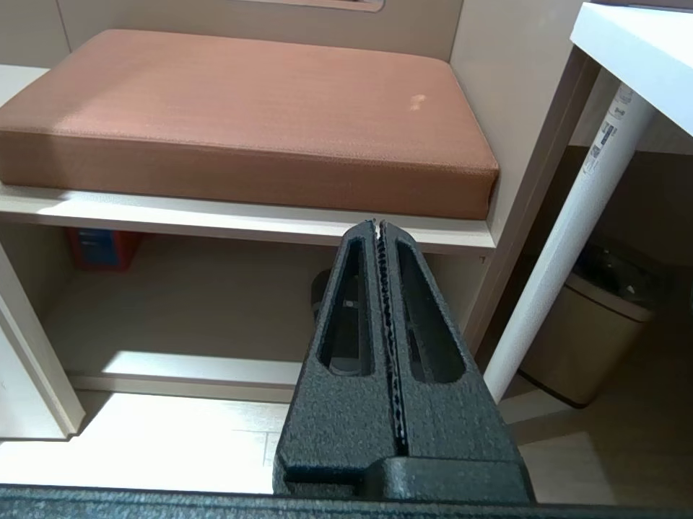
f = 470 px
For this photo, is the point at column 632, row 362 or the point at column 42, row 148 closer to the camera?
point at column 42, row 148
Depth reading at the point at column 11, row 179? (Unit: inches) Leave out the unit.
24.5
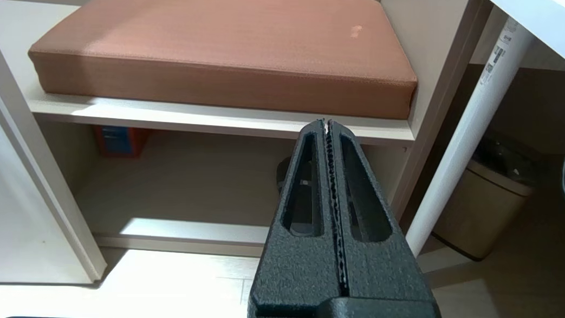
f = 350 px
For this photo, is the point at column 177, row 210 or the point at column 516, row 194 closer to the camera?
point at column 516, row 194
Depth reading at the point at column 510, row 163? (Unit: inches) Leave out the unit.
30.1
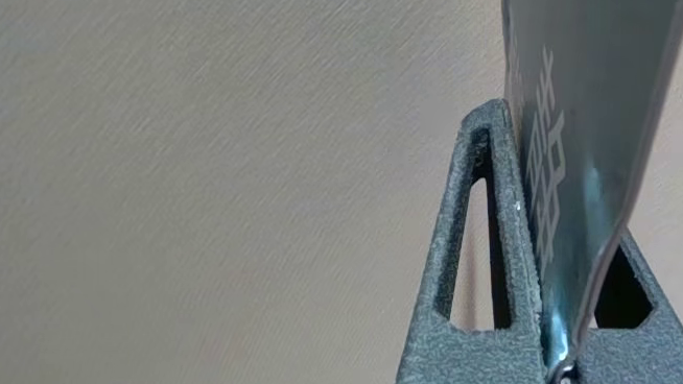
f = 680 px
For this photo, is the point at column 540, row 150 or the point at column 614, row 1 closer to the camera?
point at column 614, row 1
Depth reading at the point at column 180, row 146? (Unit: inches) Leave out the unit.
6.5
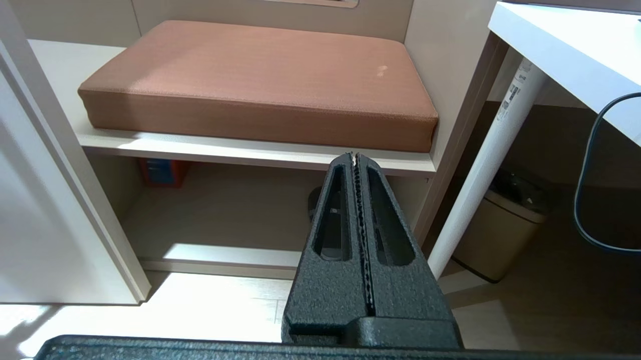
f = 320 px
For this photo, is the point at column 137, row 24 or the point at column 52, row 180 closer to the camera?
point at column 52, row 180
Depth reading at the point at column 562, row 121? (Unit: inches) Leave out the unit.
41.3
